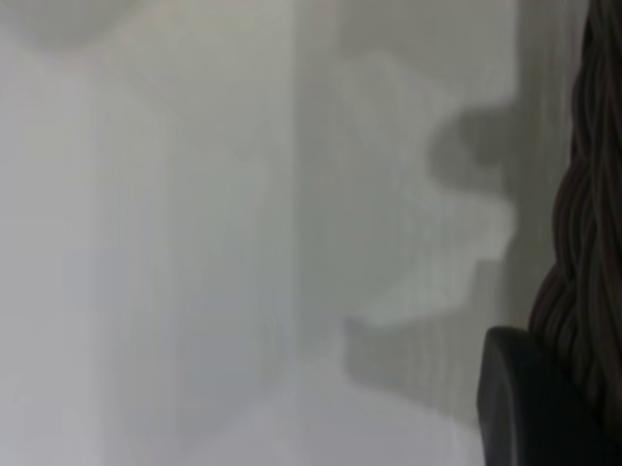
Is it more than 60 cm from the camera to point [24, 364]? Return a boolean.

False

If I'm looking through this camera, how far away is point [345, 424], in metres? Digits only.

0.231

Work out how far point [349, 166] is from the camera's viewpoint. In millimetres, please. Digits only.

218

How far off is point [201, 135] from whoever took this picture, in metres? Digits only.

0.238

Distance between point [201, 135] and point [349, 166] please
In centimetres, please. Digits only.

6.3

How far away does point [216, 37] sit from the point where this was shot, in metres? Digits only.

0.227

